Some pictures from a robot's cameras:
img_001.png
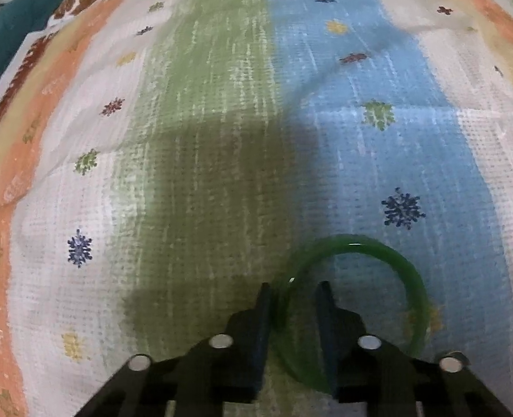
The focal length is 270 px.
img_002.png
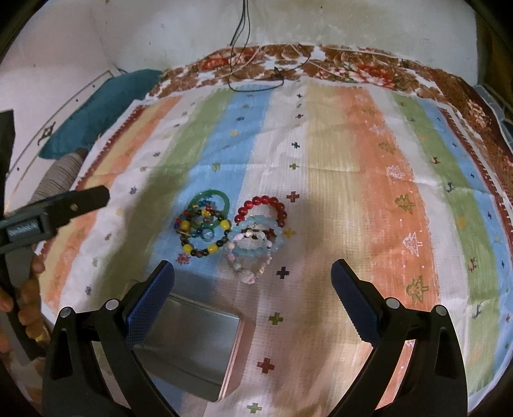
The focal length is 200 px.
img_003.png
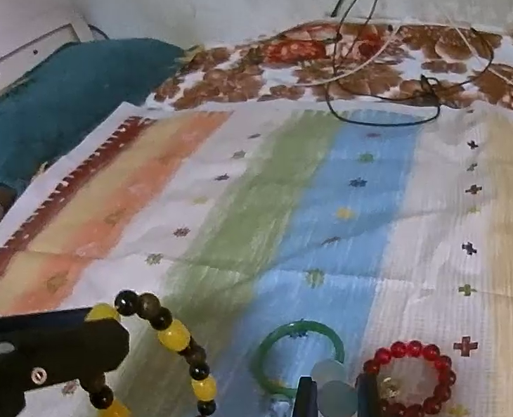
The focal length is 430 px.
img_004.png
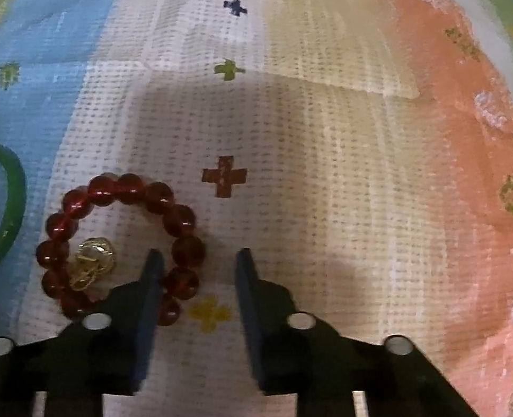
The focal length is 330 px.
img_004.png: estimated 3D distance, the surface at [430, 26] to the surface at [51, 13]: 11.7 inches
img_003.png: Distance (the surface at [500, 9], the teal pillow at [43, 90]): 39.5 inches
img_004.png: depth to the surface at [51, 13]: 6.8 inches
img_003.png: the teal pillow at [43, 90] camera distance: 34.3 inches
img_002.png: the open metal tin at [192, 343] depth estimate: 7.6 inches
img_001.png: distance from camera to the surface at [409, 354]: 3.7 inches
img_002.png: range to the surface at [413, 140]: 12.9 inches
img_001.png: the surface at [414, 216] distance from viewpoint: 4.6 inches
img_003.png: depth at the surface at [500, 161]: 19.8 inches
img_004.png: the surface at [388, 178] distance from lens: 6.0 inches
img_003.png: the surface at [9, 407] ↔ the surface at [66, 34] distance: 52.4 inches
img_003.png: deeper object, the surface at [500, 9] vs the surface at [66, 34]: the surface at [66, 34]
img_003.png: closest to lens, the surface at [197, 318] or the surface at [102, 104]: the surface at [197, 318]
